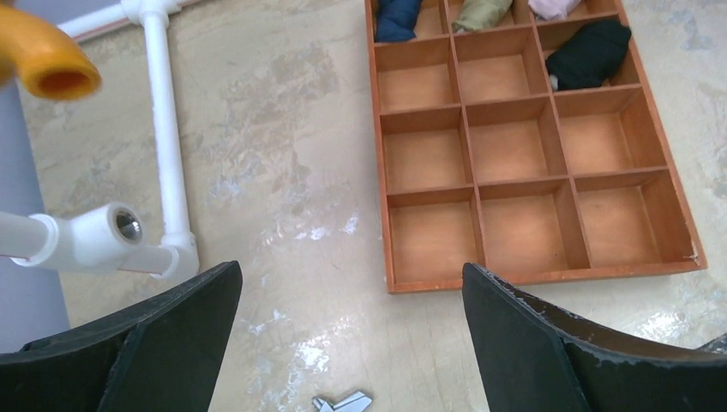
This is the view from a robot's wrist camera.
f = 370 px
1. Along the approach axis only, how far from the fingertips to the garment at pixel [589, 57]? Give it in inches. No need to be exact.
10 inches
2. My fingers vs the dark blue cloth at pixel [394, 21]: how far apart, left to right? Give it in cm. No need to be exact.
Right by 4 centimeters
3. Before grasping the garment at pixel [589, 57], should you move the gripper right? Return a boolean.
True
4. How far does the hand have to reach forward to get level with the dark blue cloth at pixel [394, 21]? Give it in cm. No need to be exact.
34 centimeters
